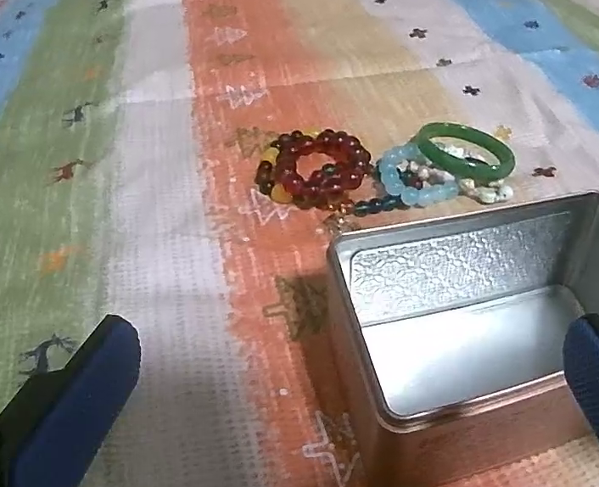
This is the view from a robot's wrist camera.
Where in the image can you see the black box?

black box not found

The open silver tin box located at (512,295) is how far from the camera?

0.266 m

